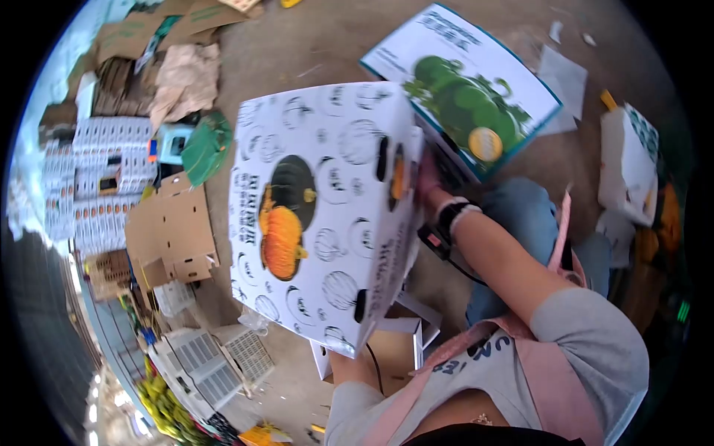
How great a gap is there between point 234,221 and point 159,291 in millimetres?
1682

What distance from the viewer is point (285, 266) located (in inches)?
11.70

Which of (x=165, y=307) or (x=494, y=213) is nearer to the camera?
(x=494, y=213)

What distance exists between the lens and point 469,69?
301 mm

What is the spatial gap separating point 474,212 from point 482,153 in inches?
4.03

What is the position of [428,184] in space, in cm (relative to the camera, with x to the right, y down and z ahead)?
(14.8, -8.0, 42.2)

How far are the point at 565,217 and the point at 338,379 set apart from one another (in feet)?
1.67

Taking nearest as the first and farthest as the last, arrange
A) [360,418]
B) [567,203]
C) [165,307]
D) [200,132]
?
[360,418] → [567,203] → [200,132] → [165,307]

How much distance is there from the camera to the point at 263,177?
0.974 ft

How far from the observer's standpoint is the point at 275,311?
0.32 meters

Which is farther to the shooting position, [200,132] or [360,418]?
[200,132]

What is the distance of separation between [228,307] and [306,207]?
1.45m

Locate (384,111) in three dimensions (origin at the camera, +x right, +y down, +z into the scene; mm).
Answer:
(34, -122, 219)

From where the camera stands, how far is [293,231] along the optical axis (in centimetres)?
28.5

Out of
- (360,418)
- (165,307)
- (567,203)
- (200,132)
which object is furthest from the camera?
(165,307)

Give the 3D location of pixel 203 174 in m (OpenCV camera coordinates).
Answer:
(-0.800, -0.274, 1.010)

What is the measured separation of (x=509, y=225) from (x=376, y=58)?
396 mm

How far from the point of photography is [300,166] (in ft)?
0.88

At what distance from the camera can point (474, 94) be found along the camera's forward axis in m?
0.31

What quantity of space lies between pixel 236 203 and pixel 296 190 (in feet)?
0.42

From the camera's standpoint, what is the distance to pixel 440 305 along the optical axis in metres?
0.75

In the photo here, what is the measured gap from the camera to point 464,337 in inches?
9.08

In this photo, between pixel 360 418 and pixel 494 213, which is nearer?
pixel 360 418
